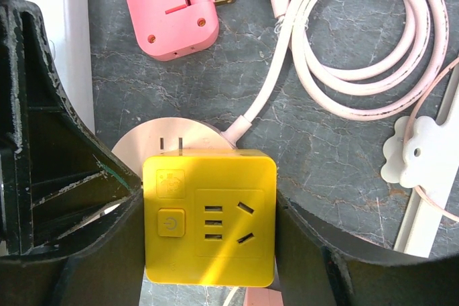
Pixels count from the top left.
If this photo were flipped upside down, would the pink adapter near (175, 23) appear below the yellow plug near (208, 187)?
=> Yes.
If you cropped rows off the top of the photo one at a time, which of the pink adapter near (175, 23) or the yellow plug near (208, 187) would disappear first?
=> The pink adapter.
